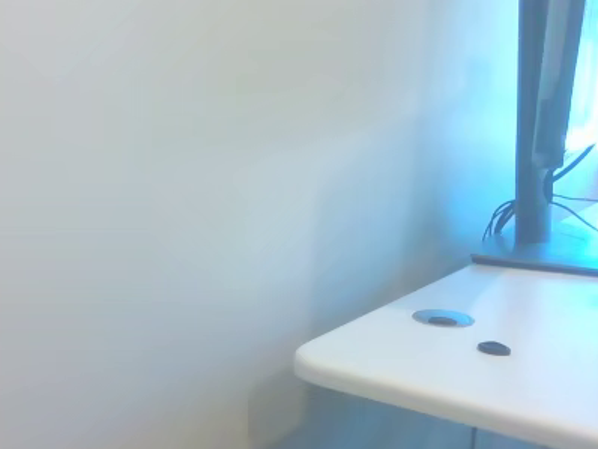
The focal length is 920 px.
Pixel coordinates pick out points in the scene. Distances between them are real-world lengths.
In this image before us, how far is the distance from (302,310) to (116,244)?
0.35 m

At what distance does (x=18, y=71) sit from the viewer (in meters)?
0.64

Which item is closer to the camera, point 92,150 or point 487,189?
point 92,150

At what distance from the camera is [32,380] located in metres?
0.70

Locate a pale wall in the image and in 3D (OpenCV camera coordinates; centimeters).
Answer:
(68, 195), at (-17.8, -2.2, 70.5)

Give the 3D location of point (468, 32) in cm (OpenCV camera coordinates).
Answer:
(24.4, -27.9, 137.7)

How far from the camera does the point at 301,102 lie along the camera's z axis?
0.99 m

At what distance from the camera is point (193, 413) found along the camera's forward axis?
0.90 meters

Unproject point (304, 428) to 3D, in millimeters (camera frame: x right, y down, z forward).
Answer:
(7, 249, 1118)

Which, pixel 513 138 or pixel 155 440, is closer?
pixel 155 440

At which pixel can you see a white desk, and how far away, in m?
[520,376], 0.858 m

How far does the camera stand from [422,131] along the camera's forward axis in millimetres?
1293

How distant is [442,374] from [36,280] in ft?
1.24

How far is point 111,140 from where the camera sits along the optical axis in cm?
73.8

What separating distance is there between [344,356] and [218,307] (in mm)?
135

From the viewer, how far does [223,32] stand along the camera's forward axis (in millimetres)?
851

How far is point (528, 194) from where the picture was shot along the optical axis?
139.2cm

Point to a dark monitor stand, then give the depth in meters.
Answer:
(531, 180), 1.385 meters

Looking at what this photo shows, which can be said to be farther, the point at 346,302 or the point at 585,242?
the point at 585,242

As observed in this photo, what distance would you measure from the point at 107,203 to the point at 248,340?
11.33 inches
